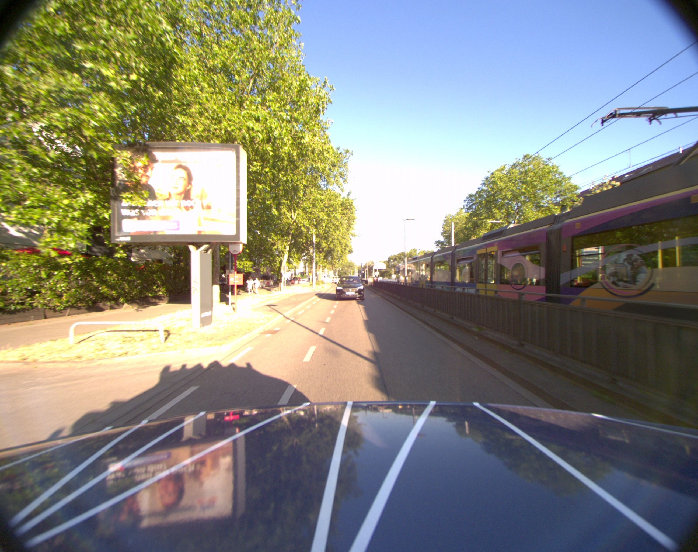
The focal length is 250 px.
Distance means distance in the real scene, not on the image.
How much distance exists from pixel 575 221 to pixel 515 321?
408 centimetres

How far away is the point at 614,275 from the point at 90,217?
13152 millimetres

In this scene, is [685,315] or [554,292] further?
[554,292]

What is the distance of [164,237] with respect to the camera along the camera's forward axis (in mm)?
7053

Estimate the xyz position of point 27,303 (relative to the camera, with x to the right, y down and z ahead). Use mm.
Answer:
(-11199, 842, 8504)

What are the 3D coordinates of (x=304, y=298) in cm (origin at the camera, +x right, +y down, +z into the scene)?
(-340, 148, 1820)

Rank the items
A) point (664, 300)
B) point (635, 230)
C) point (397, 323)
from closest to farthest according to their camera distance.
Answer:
point (664, 300) < point (635, 230) < point (397, 323)

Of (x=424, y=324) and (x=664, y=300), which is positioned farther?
(x=424, y=324)

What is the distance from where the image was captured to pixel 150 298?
13.9 meters

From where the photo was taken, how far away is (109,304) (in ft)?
37.5

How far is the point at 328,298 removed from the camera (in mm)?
18893

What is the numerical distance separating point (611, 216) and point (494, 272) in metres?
4.25

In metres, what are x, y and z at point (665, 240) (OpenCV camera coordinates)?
(7.89, -0.95, 6.14)

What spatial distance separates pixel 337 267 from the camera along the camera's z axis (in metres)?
68.0

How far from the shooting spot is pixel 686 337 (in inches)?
157

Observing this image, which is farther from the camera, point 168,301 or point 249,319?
point 168,301

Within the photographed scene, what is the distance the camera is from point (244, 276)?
2890 centimetres

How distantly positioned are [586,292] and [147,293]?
60.2ft

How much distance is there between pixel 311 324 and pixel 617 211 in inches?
334

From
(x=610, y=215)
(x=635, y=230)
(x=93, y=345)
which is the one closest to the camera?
(x=635, y=230)

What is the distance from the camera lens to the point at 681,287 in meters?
4.04

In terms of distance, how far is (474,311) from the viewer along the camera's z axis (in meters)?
5.60

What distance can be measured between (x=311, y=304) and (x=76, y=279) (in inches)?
395
